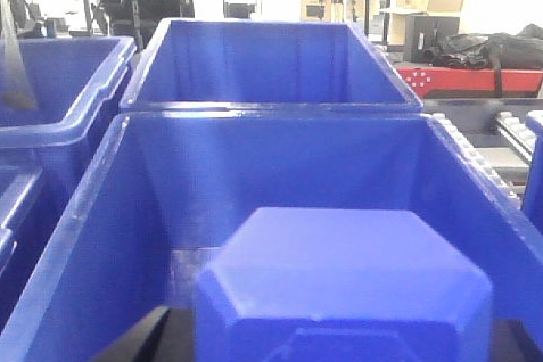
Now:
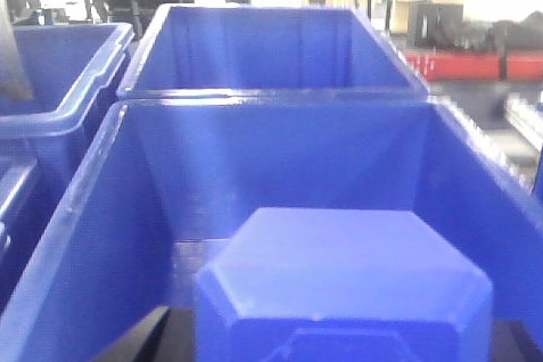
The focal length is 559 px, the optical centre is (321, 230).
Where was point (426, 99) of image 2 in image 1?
[419, 114]
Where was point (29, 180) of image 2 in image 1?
[34, 188]
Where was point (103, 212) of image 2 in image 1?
[105, 220]
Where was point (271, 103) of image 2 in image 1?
[269, 116]
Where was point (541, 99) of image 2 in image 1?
[529, 113]
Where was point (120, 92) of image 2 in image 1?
[122, 104]
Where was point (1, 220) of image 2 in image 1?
[8, 226]
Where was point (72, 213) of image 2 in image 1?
[76, 220]
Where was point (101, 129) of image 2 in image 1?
[105, 139]
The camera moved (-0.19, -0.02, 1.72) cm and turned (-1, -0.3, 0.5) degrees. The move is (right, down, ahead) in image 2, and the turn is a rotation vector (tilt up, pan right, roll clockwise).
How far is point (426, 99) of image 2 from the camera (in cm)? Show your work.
Match in image 1: (419, 114)
Lens distortion: small
Corrected for the turn = (419, 114) rotated by (1, 0.3, -0.5) degrees = (421, 103)
Shift in x = 421 - 426 = -5 px, too small to triangulate
Depth by eye ≈ 61.4 cm
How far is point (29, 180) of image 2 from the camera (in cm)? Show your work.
Match in image 1: (34, 188)
Lens distortion: small
Corrected for the turn = (34, 188) rotated by (1, 0.3, -0.5) degrees = (37, 181)
Shift in x = 37 - 29 = 8 px, too small to triangulate
Depth by eye ≈ 44.7 cm
